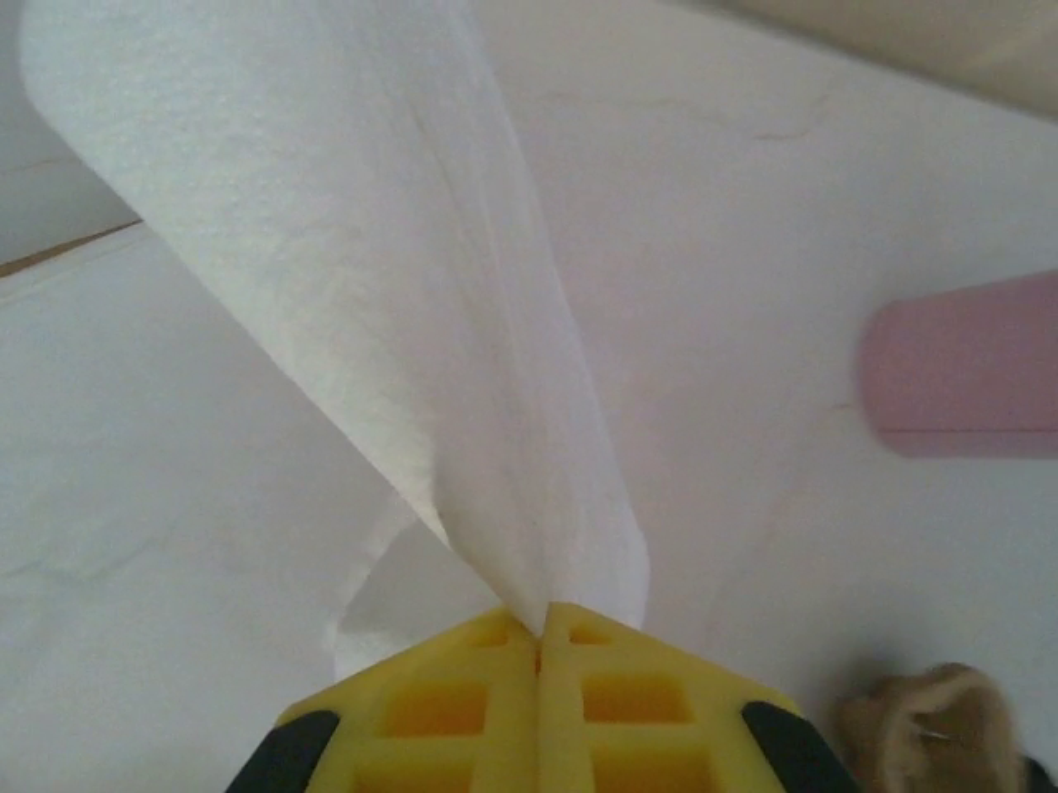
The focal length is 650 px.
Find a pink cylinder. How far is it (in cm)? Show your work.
Position in the image: (956, 364)
Edge pixels: (958, 291), (958, 455)
Apparent span = 455 - 291 = 164 px
Physical span ≈ 9.4 cm
Distance = focal length × physical span / apparent span = 650 × 9.4 / 164 = 37.3 cm
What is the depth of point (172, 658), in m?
0.235
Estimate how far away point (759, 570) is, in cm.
37.0
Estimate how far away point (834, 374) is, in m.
0.401
